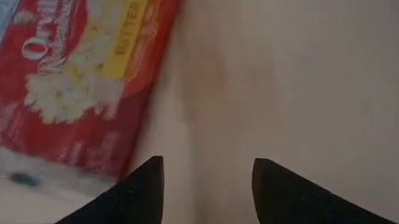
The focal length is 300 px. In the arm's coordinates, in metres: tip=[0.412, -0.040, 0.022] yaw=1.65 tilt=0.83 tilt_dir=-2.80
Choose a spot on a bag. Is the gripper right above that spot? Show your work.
Bag: pixel (66, 73)
Spot straight below the gripper: (224, 188)
Offset right in the image ≈ -0.082 m
Offset up in the image ≈ 0.065 m
Image right, in the arm's axes = (cos(yaw), sin(yaw)) = (cos(1.65), sin(1.65)) = (-0.079, 0.997)
Image up, in the arm's axes = (-sin(yaw), cos(yaw)) = (-0.997, -0.079)
Move = offset right × image right + offset up × image up = -0.082 × (-0.079, 0.997) + 0.065 × (-0.997, -0.079) = (-0.058, -0.087) m
New position = tip + move = (0.412, -0.040) + (-0.058, -0.087) = (0.354, -0.127) m
Distance to move = √((-0.058)² + (-0.087)²) = 0.105 m
Lined up (within 0.02 m)? 0.105 ≥ 0.02, so no
